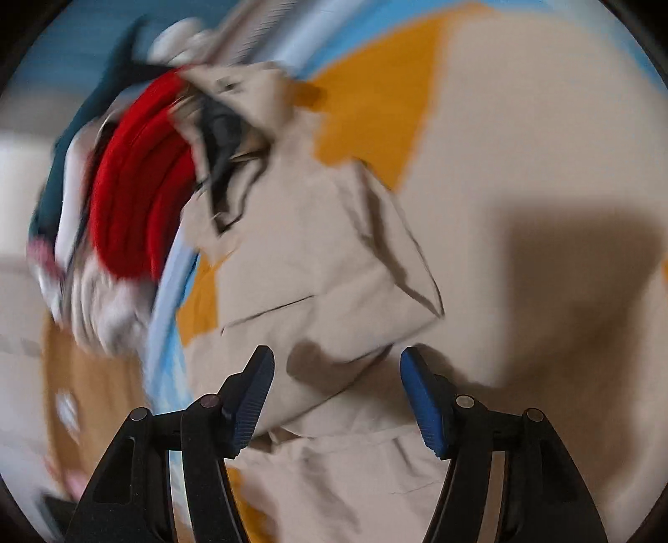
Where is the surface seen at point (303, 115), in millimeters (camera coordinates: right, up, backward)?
(-30, 154, -202)

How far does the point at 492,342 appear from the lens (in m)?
0.110

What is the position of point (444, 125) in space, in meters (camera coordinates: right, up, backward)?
(0.072, 0.105, -0.138)

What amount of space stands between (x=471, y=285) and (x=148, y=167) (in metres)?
0.570

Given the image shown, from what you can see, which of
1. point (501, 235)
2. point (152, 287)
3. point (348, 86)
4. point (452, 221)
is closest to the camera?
point (501, 235)

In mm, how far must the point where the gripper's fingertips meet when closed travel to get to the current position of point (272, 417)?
77

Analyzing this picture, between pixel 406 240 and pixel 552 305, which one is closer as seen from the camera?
pixel 552 305

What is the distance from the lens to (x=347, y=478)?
0.490ft

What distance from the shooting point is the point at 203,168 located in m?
0.287

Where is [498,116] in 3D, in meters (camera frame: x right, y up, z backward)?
(0.100, 0.102, -0.111)

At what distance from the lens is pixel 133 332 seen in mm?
723

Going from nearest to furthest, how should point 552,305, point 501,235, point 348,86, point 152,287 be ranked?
point 552,305 → point 501,235 → point 348,86 → point 152,287

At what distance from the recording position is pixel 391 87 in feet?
0.544

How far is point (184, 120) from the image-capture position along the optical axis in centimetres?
31.9

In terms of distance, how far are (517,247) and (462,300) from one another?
4.1cm

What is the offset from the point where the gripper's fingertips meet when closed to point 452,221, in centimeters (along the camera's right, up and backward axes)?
(6.5, 7.1, -0.5)

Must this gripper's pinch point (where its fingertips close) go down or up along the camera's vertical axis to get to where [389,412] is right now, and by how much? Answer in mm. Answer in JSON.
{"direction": "down", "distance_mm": 38}

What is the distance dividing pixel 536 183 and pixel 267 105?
0.226 meters

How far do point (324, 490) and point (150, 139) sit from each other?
583 millimetres

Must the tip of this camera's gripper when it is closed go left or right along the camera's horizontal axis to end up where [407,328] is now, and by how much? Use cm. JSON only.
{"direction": "right", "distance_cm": 3.6}

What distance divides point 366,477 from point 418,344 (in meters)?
0.102

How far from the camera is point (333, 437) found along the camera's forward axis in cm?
15.8

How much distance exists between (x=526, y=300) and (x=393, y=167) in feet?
0.369

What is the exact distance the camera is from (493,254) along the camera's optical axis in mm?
116

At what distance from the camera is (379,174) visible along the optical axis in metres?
0.158

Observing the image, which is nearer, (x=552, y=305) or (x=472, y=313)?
(x=552, y=305)

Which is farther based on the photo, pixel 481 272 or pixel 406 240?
pixel 406 240
